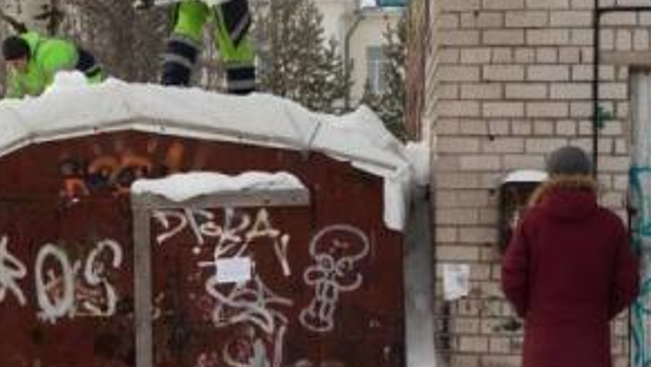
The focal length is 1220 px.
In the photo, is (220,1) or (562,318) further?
(220,1)

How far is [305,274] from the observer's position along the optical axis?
6.91 m

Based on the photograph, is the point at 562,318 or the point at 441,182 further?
the point at 441,182

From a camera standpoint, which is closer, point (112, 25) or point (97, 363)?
point (97, 363)

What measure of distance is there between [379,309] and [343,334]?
24 cm

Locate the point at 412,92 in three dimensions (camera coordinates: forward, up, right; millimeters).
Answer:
(13176, 967, 926)

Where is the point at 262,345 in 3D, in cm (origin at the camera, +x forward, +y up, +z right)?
(688, -92, -36)

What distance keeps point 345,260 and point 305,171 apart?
559mm

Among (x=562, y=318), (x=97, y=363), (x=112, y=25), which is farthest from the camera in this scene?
(x=112, y=25)

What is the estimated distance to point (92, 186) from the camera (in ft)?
22.8

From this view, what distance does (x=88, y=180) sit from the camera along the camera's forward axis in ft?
22.8

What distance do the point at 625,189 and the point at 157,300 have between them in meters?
2.70

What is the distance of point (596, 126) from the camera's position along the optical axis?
22.9 ft

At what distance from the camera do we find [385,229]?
6.90 metres

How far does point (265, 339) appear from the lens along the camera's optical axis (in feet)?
22.6

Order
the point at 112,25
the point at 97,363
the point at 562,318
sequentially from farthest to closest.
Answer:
the point at 112,25
the point at 97,363
the point at 562,318

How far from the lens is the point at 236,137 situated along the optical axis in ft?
22.9

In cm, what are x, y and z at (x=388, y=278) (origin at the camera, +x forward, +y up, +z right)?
(690, -54, 35)

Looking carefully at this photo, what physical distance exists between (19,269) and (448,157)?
2560 mm

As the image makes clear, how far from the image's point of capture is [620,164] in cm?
695

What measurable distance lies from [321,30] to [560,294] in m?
31.3

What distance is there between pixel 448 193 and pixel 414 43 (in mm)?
5057

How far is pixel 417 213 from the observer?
7.66 m
